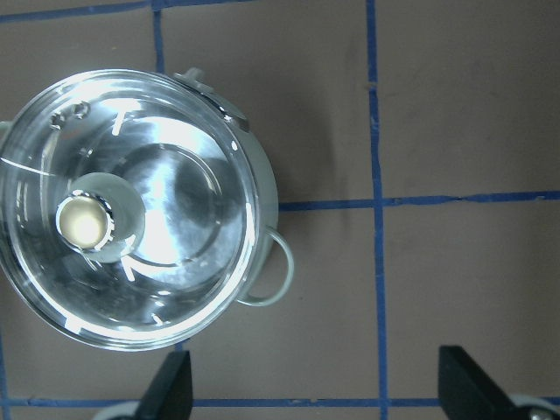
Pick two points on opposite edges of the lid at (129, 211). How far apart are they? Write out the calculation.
Real size ≈ 24.4 cm
Opposite edges: (129, 71), (129, 349)
Size in pixels = 349 - 71 = 278 px
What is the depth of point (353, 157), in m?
0.459
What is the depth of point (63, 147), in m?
0.388
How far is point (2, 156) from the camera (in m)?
0.351
